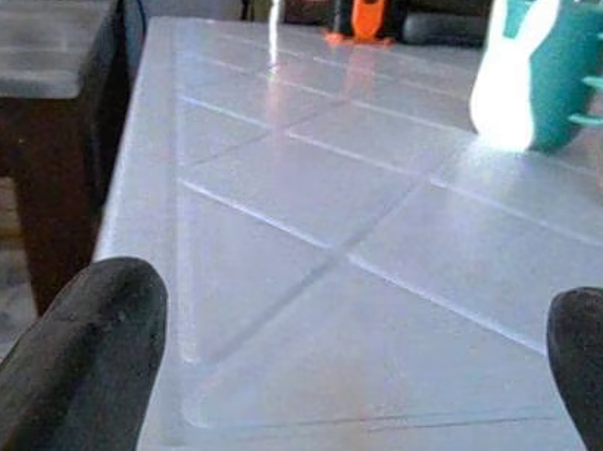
### What's the camera's distance to the spot at pixel x=103, y=325 in inches? Digits only.
3.0

### I want to know how far the spot at pixel x=390, y=177 is from the spot at pixel x=103, y=325. (in inches) Digits only.
10.8

### I'm trying to tell which is farther from the camera, the spot at pixel x=493, y=279 or the spot at pixel x=80, y=128.
spot at pixel x=80, y=128

### Work out how far the spot at pixel x=390, y=177 is from the camera's viewpoint. (in inches) Digits only.
13.2

### What is the true 3D distance from the spot at pixel x=80, y=128 to the spot at pixel x=118, y=307 in inches? Digits only.
17.4

